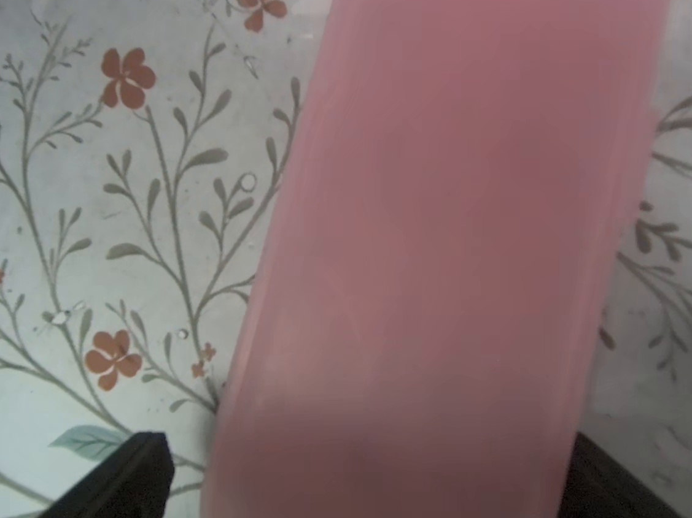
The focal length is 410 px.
* **the frosted pink pencil case at (474, 150) ahead of fingertips along the gripper's pointing direction:** 46 millimeters
* **the frosted pink pencil case at (474, 150) horizontal offset from tool tip:** right: 31 millimeters
* **up-down alignment to the frosted pink pencil case at (474, 150), tool frame:** up: 55 millimeters
